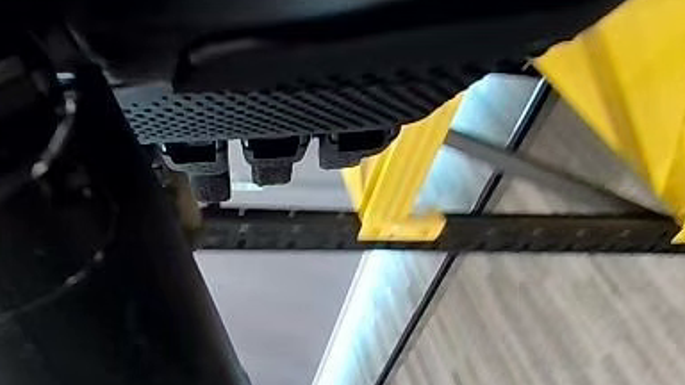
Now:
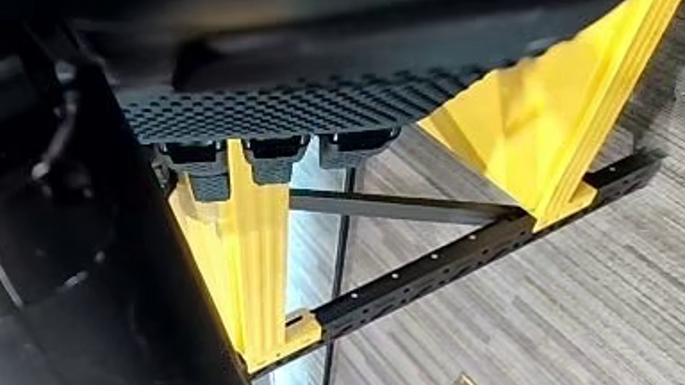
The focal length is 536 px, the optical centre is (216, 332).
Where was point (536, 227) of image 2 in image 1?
[673, 239]
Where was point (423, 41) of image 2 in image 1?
on the gripper
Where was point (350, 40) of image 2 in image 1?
on the gripper
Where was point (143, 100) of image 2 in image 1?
on the gripper
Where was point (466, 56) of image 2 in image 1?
on the gripper
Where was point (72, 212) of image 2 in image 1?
on the gripper
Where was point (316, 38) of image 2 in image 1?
on the gripper
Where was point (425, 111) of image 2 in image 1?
on the gripper
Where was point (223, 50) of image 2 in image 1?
on the gripper
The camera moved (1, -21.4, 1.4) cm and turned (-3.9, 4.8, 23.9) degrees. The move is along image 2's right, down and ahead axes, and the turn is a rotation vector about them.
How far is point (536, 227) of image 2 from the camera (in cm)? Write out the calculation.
In image 1: (673, 239)
Lens distortion: small
Without the rotation = (673, 239) rotated by (3.9, -4.8, -23.9) degrees = (532, 46)
Parallax in y = 46 − 227 = -181 px
Pixels from centre = 46 − 332 = -286 px
Depth = (focal length × move down − pixels from centre × move ahead) ÷ parallax = (536 × (-21.4) − (-286) × 1.4) ÷ (-181) = (-11470.4 − (-400.4)) ÷ (-181) = -11070 ÷ (-181) = 61.2 cm
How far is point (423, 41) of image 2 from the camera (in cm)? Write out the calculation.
In image 1: it moves with the camera, so can't triangulate
Depth by eye ≈ 5.4 cm
